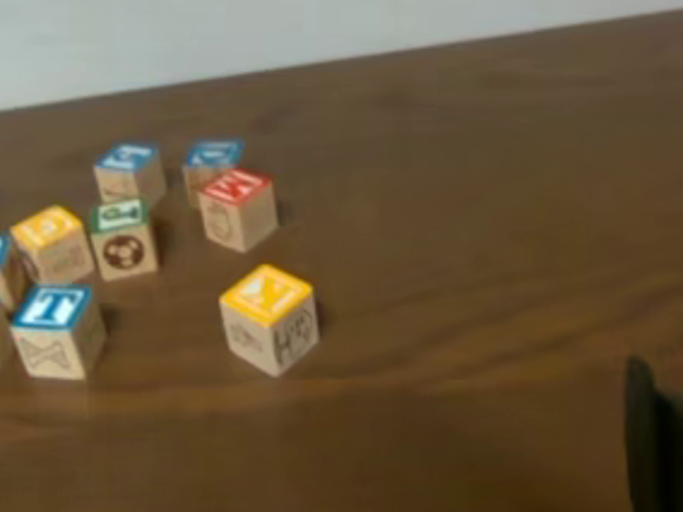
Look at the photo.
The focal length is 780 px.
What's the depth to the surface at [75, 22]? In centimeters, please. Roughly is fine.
around 55 cm
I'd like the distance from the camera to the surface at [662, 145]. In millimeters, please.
around 464 mm
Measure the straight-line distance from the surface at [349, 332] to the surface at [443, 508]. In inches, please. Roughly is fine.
around 4 in
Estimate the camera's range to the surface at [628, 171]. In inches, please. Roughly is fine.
around 17 in
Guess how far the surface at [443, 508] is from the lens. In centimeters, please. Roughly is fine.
around 28 cm
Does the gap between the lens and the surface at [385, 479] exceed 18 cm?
yes
